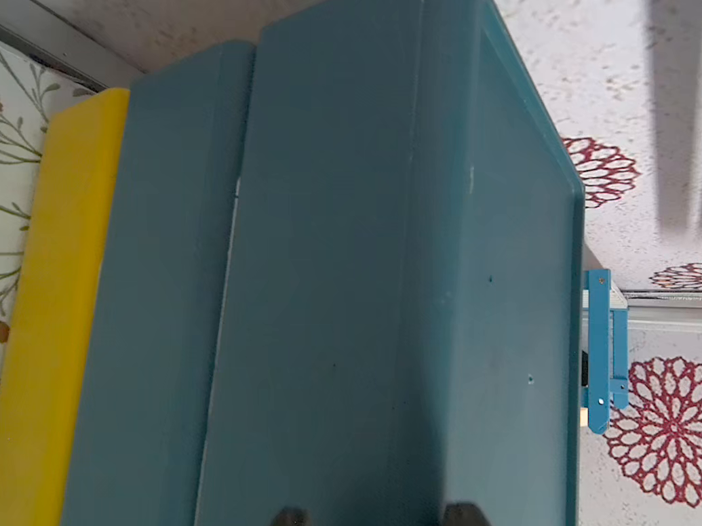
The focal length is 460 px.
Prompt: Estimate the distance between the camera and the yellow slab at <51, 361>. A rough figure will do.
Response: ~7 in

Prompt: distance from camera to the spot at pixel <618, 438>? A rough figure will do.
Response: ~29 in

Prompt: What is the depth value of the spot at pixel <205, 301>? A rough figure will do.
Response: ~5 in

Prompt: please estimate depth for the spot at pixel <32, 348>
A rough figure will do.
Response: ~8 in

